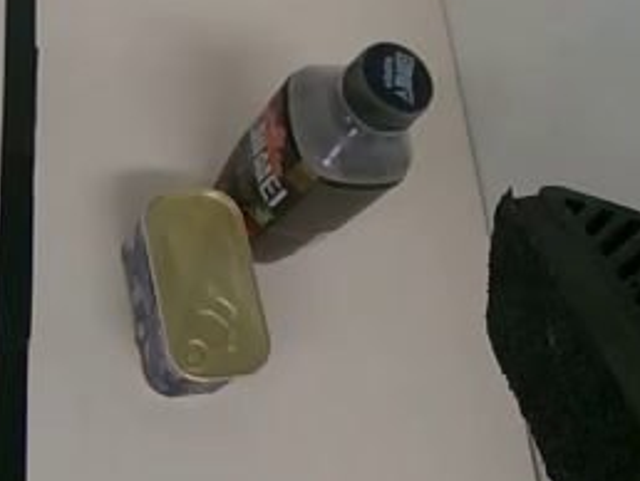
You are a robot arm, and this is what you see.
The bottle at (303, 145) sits 47 cm from the camera.
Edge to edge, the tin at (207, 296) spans 6 cm.
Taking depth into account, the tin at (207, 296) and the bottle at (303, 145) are 9 cm apart.
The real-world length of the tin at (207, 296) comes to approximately 10 cm.
